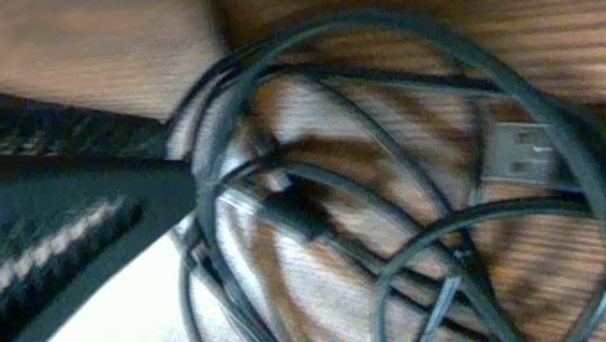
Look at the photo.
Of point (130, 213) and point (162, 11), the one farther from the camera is point (162, 11).
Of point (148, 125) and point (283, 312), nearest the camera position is point (148, 125).
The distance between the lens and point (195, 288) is 22 cm.
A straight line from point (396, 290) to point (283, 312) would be 5 cm long.
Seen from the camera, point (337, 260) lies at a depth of 17 cm.
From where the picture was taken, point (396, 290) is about 16 cm away.
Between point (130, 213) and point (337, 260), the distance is 6 cm.
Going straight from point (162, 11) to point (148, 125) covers 4 cm.
